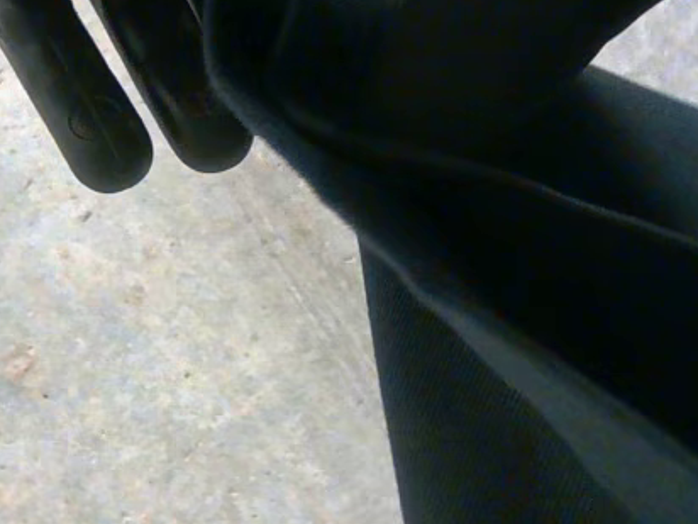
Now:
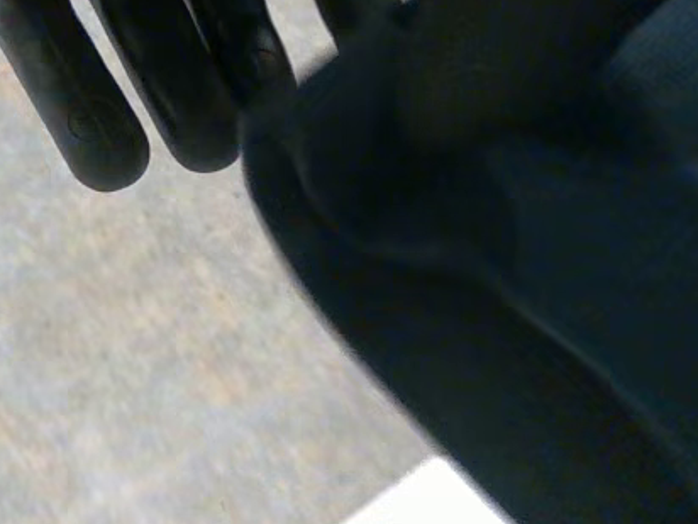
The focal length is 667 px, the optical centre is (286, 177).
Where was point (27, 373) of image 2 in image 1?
out of view
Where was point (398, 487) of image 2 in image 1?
out of view
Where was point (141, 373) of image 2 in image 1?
out of view
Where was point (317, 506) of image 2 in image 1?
out of view
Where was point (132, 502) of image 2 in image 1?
out of view
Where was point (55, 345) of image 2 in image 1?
out of view
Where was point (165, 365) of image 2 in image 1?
out of view
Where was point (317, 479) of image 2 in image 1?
out of view
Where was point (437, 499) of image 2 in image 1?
out of view
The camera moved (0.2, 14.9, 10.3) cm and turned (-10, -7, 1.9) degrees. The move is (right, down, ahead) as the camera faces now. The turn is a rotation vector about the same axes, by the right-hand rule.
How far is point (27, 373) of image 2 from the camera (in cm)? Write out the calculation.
Same point in image 1: out of view, so can't triangulate
Estimated depth ≈ 51.4 cm
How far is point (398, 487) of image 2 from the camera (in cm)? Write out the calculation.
Same point in image 1: out of view, so can't triangulate
Estimated depth ≈ 51.7 cm
